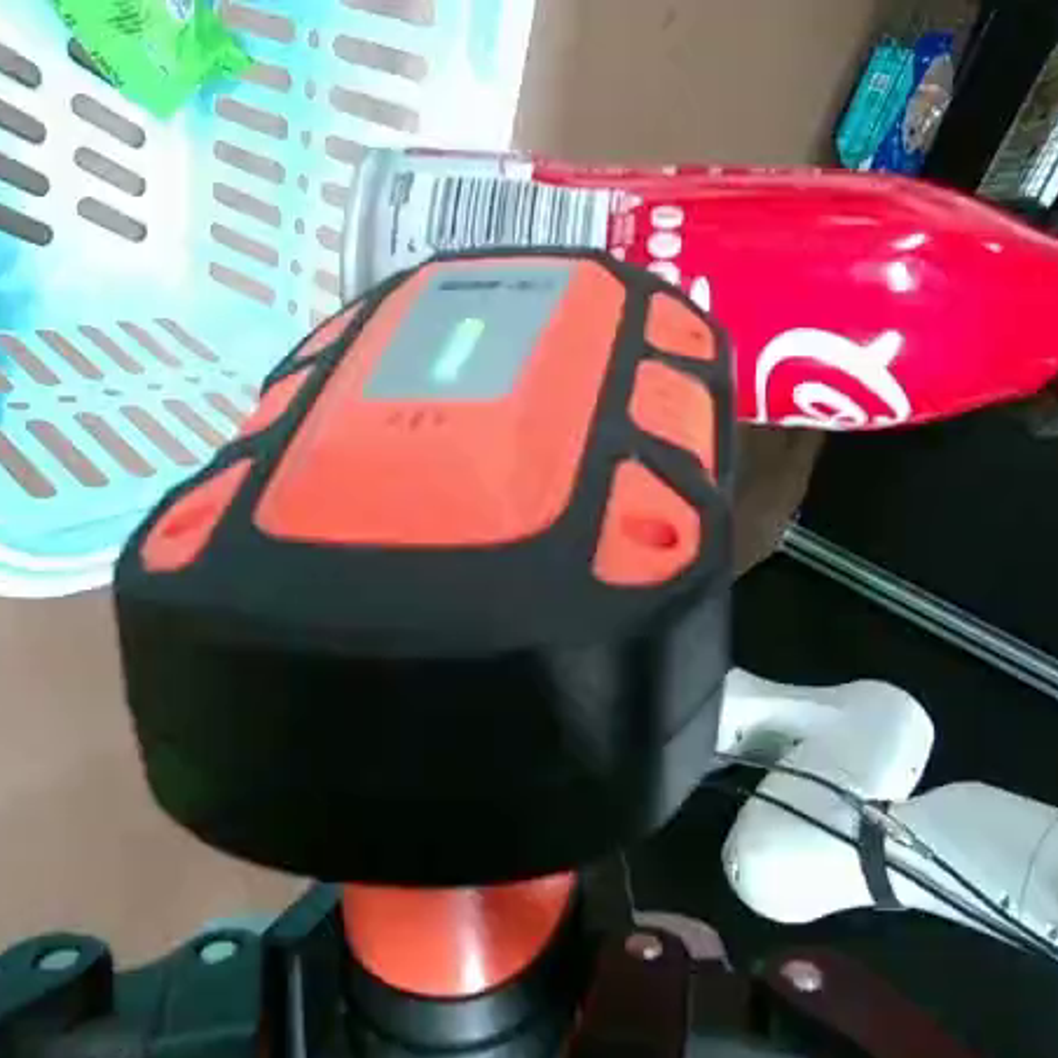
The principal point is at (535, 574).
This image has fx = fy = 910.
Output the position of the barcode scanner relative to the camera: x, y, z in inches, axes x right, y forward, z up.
-0.3, 2.8, -0.1
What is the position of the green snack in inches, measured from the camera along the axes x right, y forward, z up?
-6.0, 14.4, 8.5
